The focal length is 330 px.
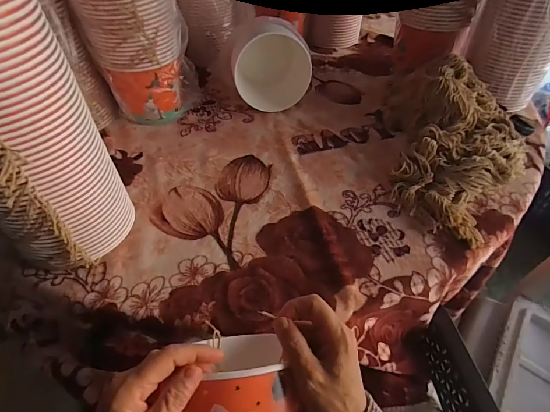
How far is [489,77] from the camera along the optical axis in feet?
2.28

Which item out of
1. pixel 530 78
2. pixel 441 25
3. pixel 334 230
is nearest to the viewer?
pixel 334 230

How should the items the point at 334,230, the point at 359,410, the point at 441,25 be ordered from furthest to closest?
the point at 441,25 > the point at 334,230 > the point at 359,410

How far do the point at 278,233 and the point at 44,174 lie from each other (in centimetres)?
31.4

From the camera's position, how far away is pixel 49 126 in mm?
384

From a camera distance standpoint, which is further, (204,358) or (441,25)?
(441,25)

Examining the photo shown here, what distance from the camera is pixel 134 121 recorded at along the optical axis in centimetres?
74.9

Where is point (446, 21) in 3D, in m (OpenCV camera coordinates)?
(0.385, -0.414, 0.749)

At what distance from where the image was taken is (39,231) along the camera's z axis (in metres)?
0.42

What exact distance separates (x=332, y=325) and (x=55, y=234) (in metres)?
0.36

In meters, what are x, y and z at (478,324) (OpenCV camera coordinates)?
(0.469, 0.273, 0.769)

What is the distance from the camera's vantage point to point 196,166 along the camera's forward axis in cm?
63.7

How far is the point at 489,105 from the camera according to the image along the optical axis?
654 millimetres

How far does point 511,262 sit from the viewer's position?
60.28 inches

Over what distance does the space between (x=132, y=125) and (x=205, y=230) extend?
0.37 meters

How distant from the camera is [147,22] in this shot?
0.59 metres

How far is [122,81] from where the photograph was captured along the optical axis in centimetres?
65.8

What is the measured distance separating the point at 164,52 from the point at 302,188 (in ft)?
1.24

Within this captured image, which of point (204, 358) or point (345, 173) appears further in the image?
point (345, 173)

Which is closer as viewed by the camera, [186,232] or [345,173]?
[186,232]

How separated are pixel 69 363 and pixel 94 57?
53.7 cm

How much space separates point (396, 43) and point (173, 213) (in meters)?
0.68

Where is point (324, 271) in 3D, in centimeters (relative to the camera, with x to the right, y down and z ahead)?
(6.9, 9.1, 46.6)
